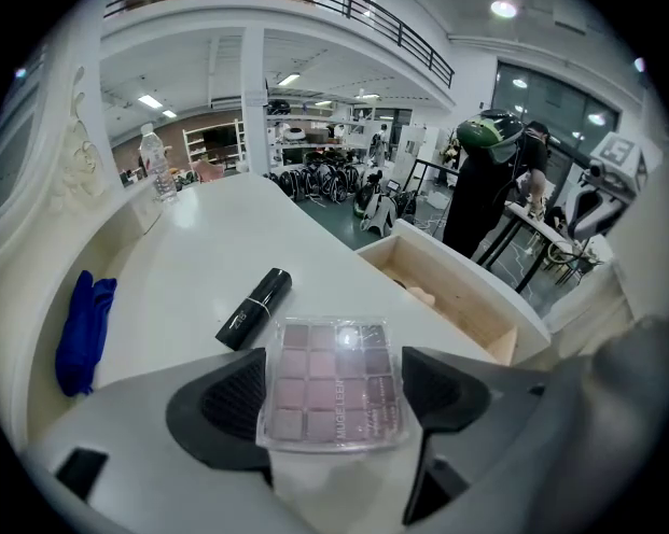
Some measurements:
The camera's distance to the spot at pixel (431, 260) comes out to 30.5 cm.
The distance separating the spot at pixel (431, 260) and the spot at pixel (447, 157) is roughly 536.0 cm.
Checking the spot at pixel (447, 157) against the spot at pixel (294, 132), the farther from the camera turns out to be the spot at pixel (447, 157).
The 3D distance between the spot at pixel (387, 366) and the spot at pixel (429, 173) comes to 523.9 cm.
